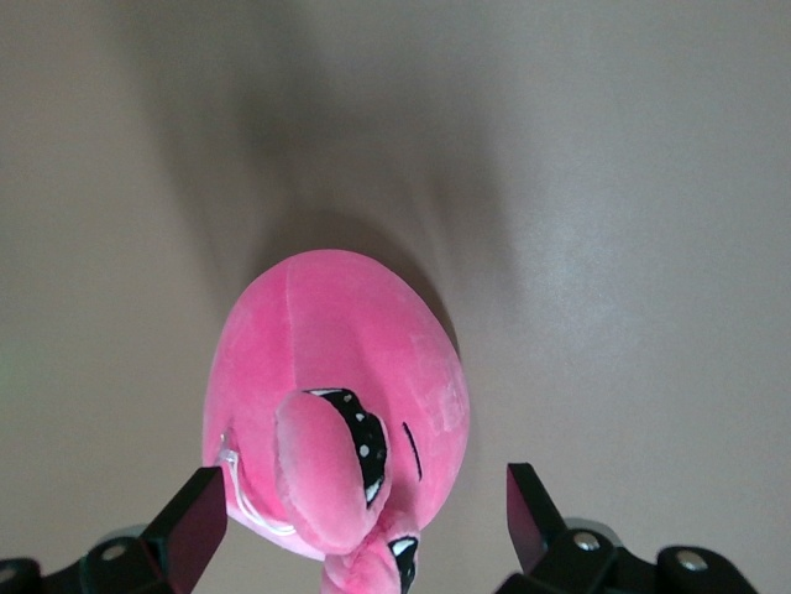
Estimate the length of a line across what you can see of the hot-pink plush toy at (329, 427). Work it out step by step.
Real size ≈ 15.3 cm
Edge pixels: (280, 545), (394, 273)
Apparent size = √((394 − 280)² + (545 − 273)²) = 295 px
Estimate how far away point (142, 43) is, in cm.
33.3
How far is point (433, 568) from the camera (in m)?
0.379
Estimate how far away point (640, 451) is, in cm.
32.4
